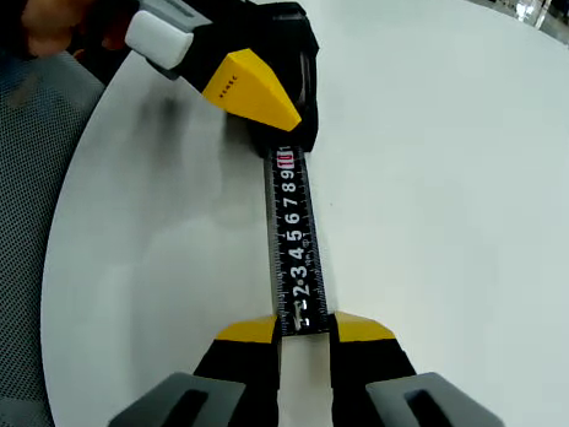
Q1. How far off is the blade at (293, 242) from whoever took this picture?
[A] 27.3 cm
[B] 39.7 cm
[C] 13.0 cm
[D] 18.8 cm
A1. [C]

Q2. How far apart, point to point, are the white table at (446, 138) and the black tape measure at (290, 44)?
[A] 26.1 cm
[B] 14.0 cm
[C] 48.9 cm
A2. [B]

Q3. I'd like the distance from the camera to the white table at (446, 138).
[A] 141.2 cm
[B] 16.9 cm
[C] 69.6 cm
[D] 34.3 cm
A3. [B]

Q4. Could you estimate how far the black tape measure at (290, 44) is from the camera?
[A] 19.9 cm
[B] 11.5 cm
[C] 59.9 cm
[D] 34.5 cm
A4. [B]

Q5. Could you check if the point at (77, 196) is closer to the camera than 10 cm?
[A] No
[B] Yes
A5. [A]

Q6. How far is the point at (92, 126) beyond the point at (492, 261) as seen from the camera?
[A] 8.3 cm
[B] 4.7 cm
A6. [A]

